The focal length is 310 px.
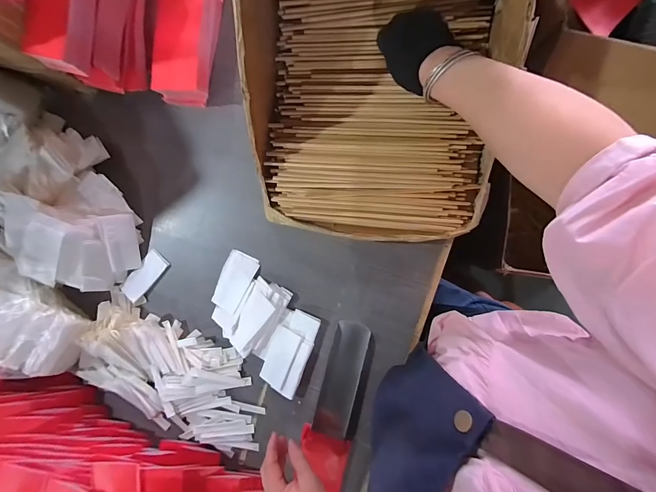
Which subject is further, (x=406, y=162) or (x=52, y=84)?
(x=52, y=84)

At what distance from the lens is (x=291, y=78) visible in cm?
47.0

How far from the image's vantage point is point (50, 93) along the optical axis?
564 mm

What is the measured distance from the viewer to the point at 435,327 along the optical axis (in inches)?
16.02

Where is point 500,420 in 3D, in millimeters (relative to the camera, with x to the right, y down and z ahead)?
(127, 128, 231)

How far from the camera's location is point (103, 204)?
516mm

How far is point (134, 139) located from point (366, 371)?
568 millimetres

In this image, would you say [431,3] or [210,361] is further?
[210,361]

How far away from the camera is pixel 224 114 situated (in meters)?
0.521

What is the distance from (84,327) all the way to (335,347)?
42.3 centimetres

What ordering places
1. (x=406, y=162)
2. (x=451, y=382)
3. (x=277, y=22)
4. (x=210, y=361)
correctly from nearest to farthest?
(x=451, y=382) < (x=406, y=162) < (x=277, y=22) < (x=210, y=361)

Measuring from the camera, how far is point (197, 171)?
1.793 feet

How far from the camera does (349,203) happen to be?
442 millimetres

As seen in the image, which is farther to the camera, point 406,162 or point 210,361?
point 210,361

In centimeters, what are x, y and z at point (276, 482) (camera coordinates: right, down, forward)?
(-6.7, 31.1, 41.2)

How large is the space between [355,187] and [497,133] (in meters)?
0.185

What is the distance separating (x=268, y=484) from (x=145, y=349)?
11.60 inches

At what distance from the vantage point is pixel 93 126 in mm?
573

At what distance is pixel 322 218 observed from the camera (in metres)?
0.455

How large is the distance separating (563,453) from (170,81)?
61.0 cm

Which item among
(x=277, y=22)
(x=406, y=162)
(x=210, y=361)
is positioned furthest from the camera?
(x=210, y=361)

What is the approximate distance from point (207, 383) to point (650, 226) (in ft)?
1.868

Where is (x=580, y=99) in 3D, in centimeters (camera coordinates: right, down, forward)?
(20.9, -12.1, 25.9)
